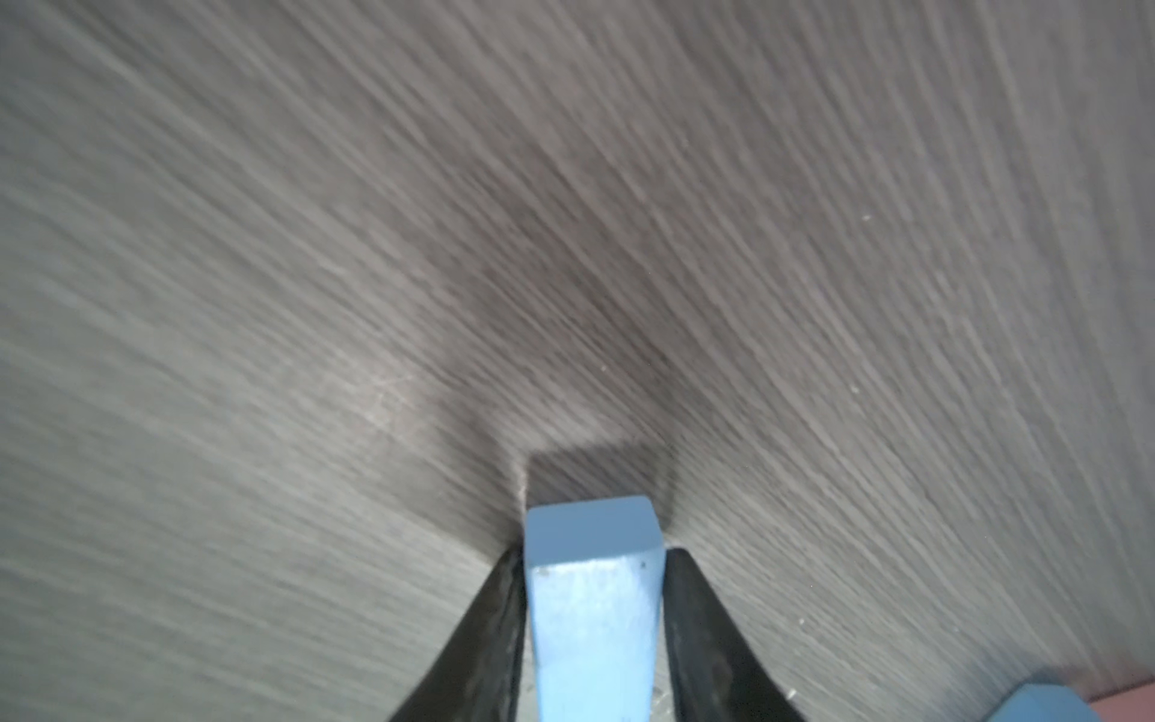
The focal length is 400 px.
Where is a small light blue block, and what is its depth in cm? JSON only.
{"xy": [595, 550], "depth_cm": 7.9}
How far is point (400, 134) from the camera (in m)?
0.06
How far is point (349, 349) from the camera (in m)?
0.07
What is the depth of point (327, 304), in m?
0.07
